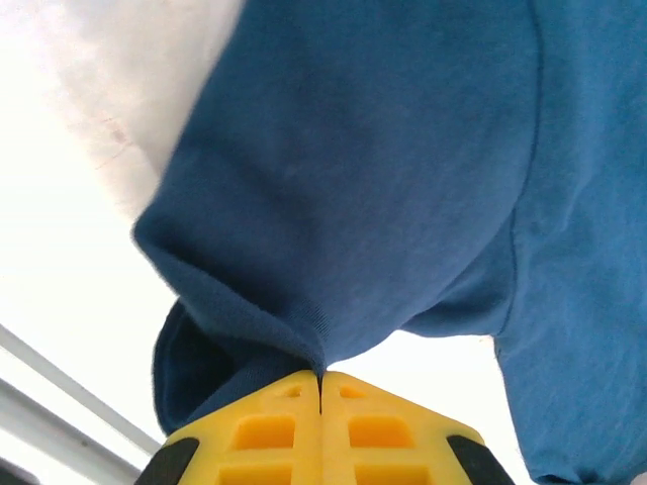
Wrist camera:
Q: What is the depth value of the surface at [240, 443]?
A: 0.069 meters.
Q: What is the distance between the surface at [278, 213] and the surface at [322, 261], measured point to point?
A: 0.024 meters.
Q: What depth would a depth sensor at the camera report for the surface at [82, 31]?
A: 0.097 meters.
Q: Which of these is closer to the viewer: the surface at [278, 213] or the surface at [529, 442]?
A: The surface at [278, 213].
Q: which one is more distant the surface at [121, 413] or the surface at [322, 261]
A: The surface at [121, 413].
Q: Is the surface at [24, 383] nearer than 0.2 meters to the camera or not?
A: Yes.
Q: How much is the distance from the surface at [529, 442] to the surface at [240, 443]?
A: 0.280 meters.
